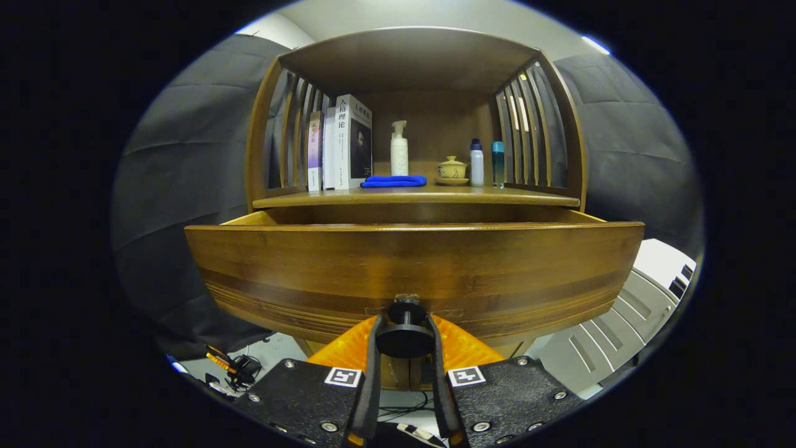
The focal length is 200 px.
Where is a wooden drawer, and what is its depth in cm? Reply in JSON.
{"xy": [410, 267], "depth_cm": 12.9}
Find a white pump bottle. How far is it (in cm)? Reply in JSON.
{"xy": [398, 149], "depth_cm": 45.7}
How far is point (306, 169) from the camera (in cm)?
42.8
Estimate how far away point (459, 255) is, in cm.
12.5
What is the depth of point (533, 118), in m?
0.313
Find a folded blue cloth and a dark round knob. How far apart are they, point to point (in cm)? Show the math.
Folded blue cloth: at (393, 182), depth ≈ 43.1 cm
Dark round knob: at (405, 338), depth ≈ 9.8 cm
Gap across the image ≈ 19.4 cm
Depth gap = 43.1 - 9.8 = 33.3 cm
Straight-line distance = sqrt(gap across the image^2 + depth gap^2) = sqrt(19.4^2 + 33.3^2) = 38.5 cm
